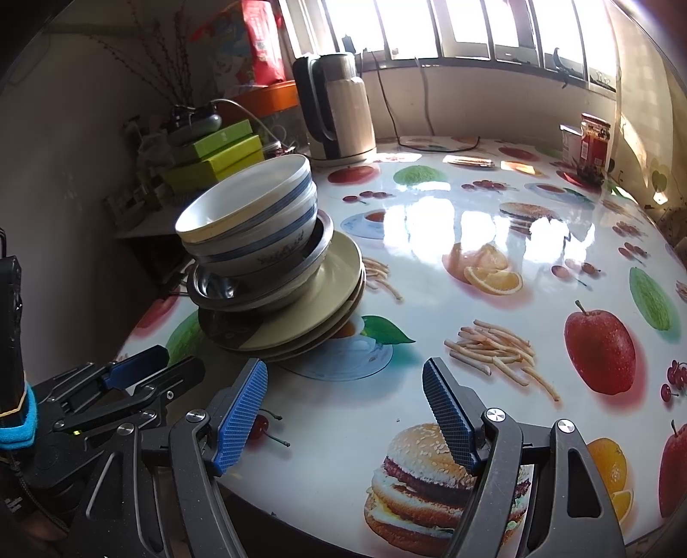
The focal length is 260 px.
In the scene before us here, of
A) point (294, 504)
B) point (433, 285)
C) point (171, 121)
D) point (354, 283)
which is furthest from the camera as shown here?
point (171, 121)

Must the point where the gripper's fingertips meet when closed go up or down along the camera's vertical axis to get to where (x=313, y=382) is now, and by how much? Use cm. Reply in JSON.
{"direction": "down", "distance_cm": 2.6}

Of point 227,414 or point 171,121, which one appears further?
point 171,121

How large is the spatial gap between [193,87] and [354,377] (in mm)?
1011

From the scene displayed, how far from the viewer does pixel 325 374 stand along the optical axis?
17.7cm

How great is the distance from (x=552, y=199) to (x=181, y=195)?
80.2cm

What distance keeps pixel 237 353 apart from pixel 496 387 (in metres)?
0.17

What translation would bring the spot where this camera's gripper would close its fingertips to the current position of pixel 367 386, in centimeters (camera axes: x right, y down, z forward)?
(1.5, 2.5, 3.5)

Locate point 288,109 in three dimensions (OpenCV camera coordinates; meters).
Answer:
(-0.153, -0.511, 0.601)

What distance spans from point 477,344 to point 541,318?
0.209 ft

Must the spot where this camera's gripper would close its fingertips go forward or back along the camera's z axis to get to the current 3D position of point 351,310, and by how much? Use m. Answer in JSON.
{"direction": "forward", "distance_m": 0.062}

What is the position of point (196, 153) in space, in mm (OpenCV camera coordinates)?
(-305, -290, 435)

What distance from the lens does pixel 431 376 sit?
0.342 ft

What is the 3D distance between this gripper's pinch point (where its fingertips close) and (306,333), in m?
0.05

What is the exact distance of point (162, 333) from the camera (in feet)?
0.81

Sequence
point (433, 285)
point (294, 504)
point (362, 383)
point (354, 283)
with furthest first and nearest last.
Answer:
point (433, 285) > point (354, 283) > point (362, 383) > point (294, 504)

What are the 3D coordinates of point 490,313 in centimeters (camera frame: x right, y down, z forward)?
(11.3, 1.7, 18.1)

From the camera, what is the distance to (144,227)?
611 mm

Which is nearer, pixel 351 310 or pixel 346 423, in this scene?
pixel 346 423

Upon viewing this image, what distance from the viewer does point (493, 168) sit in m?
0.37

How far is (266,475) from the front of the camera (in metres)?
0.13

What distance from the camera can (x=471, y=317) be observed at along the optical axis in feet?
0.60

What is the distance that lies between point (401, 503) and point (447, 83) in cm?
78.4

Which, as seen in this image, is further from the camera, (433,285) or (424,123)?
(424,123)

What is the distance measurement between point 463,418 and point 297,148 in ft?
2.55

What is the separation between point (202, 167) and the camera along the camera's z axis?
0.46 meters

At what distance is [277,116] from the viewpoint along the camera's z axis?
0.57 meters
